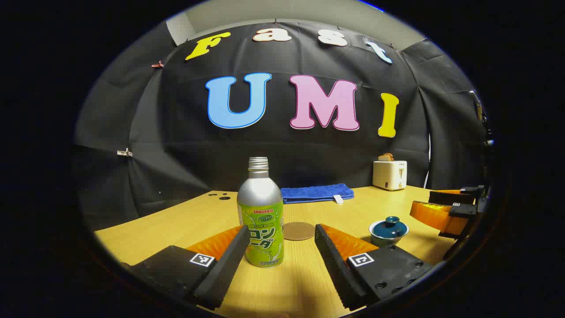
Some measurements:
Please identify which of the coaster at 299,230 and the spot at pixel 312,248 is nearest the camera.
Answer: The spot at pixel 312,248, by the look of it.
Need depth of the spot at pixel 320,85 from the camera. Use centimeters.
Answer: Somewhere near 60.5 centimeters.
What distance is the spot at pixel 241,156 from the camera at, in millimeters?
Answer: Looks like 654 millimeters.
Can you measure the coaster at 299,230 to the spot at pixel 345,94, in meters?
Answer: Best guess: 0.728 meters.
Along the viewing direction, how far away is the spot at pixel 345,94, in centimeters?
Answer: I'd estimate 61.3 centimeters.
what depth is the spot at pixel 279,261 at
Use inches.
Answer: About 7.2 inches.
